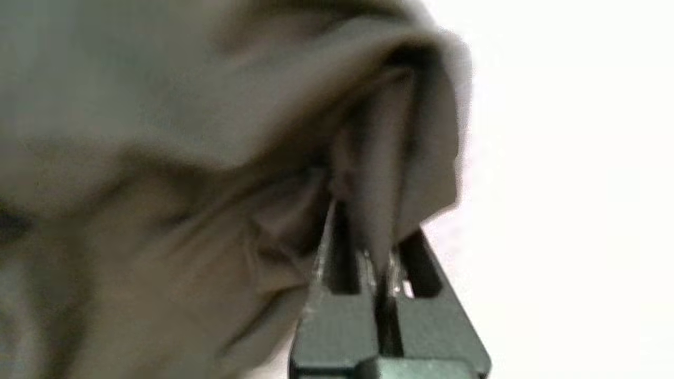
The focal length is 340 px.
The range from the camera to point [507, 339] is 207 millimeters.
